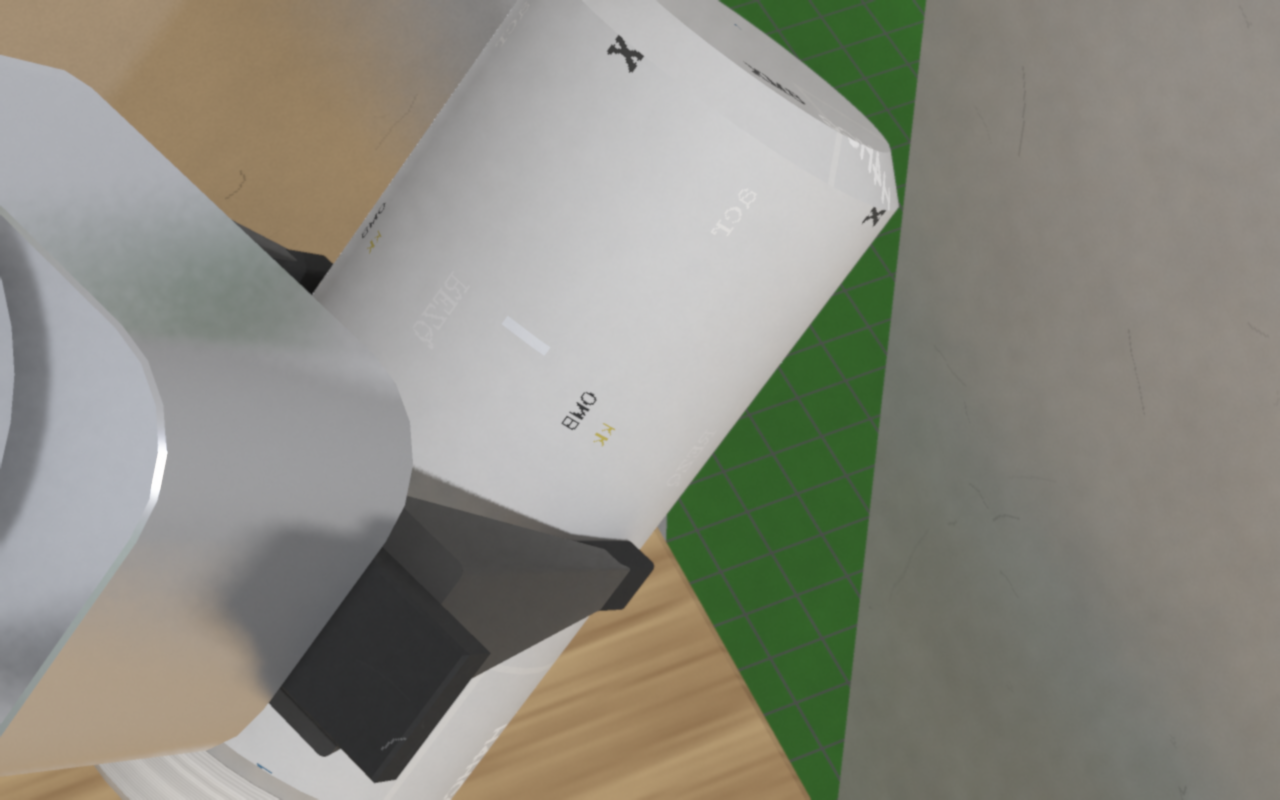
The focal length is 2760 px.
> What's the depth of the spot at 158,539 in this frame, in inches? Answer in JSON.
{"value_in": 11.0}
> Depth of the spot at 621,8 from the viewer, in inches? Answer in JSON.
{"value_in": 15.1}
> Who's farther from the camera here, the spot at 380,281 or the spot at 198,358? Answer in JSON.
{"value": "spot at 380,281"}
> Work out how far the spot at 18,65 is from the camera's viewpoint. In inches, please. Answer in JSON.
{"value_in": 13.0}
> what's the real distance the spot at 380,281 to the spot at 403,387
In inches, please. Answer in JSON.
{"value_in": 0.7}
